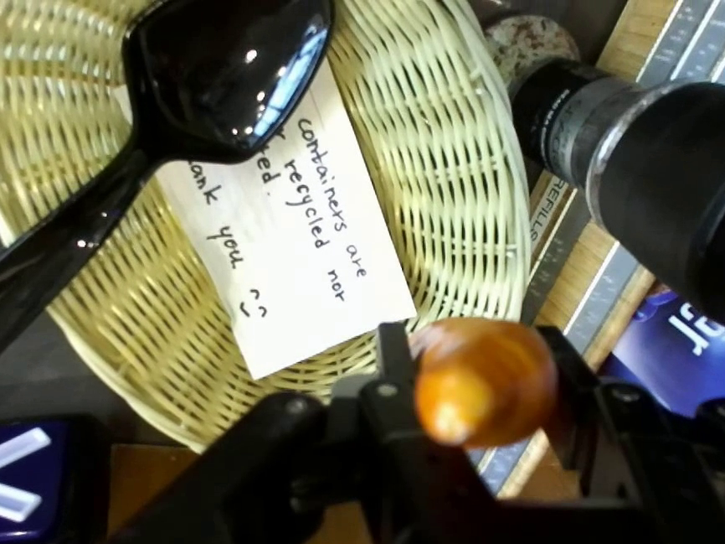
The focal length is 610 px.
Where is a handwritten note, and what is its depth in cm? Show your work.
Position in the image: (327, 252)
Opposite edges: (199, 257), (373, 186)
Apparent size = sqrt((373 - 199)^2 + (257 - 186)^2) = 188 px
True size: about 8.0 cm
Distance = focal length * true size / apparent size = 610 * 8.0 / 188 = 26.0 cm
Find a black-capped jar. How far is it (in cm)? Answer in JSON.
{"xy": [713, 184], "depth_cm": 14.5}
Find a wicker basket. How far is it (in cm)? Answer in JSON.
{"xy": [449, 177], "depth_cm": 24.2}
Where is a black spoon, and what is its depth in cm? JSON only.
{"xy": [193, 91], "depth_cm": 20.9}
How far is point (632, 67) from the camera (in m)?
0.24
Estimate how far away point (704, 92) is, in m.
0.17
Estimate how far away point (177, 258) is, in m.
0.26
